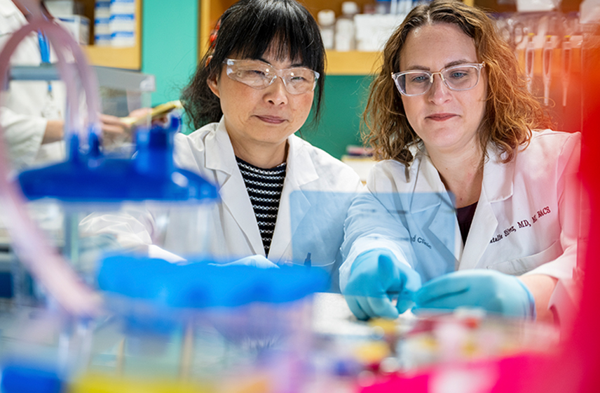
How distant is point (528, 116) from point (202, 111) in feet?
3.20

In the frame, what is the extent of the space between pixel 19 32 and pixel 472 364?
0.49 meters

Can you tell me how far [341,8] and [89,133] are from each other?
2622 mm

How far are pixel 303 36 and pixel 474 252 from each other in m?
0.67

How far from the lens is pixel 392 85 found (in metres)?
1.33

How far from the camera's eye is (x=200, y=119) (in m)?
1.60

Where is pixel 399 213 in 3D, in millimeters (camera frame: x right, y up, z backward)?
(224, -39, -1075)

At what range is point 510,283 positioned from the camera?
0.60 meters

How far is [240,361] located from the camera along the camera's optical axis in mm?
374

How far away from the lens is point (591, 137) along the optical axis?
15.2 inches

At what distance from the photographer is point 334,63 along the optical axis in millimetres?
2633

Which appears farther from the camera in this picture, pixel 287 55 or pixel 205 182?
pixel 287 55

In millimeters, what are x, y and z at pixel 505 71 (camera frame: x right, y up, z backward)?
(516, 314, -1194)

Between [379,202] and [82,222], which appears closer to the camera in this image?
[82,222]

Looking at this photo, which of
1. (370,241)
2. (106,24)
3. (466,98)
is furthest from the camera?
(106,24)

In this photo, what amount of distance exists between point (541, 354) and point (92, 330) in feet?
1.24

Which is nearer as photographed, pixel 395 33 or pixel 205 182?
pixel 205 182

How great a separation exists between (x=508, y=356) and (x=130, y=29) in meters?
2.74

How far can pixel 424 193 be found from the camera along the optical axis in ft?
3.61

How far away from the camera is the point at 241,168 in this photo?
1316 mm

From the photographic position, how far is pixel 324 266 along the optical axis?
916 mm

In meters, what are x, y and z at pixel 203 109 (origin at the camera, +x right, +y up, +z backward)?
(-0.32, 0.29, -1.56)

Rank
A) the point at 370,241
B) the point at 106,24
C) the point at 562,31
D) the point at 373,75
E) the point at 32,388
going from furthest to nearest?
the point at 106,24 > the point at 373,75 > the point at 562,31 > the point at 370,241 > the point at 32,388
